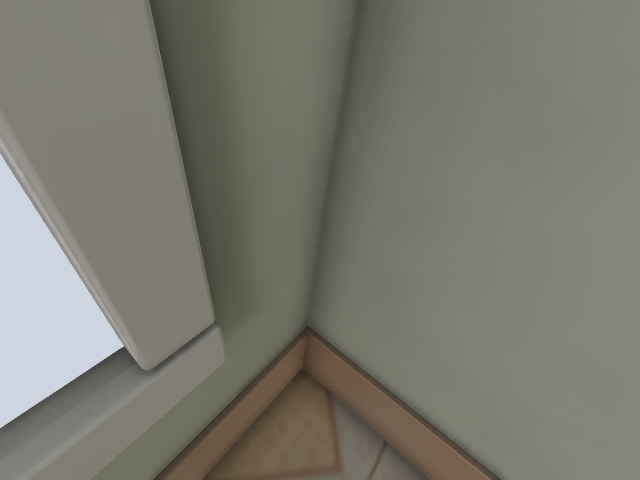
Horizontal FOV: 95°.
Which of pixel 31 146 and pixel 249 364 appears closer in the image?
pixel 31 146

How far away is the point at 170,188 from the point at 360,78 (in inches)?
5.88

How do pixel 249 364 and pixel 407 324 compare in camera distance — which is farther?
pixel 249 364

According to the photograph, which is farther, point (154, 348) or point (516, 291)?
point (516, 291)

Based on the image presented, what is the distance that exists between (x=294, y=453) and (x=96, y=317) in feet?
1.13

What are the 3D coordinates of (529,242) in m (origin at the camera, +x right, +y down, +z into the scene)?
(0.125, 0.001, 0.175)

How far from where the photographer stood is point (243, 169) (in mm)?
164

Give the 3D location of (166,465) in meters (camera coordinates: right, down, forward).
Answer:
(-0.141, 0.208, 0.271)

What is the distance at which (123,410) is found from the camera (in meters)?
0.13

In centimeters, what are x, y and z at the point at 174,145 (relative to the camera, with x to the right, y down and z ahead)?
(-4.7, -3.0, 9.4)

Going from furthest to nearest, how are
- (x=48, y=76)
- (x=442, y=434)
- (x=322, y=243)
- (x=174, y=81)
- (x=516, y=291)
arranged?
(x=442, y=434)
(x=322, y=243)
(x=516, y=291)
(x=174, y=81)
(x=48, y=76)

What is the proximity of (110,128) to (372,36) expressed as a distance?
160 mm

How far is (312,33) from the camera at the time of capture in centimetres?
15.5

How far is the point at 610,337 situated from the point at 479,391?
4.63 inches

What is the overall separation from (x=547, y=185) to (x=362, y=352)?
258 millimetres

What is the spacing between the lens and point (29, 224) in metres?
0.09

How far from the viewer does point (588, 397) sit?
197 millimetres

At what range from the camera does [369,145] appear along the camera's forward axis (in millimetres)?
212

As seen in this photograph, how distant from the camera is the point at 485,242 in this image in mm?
191

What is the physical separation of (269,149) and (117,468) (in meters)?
0.25

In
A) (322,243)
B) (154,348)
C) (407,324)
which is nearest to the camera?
(154,348)

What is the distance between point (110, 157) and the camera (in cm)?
8.1

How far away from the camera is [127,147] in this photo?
8.4 cm
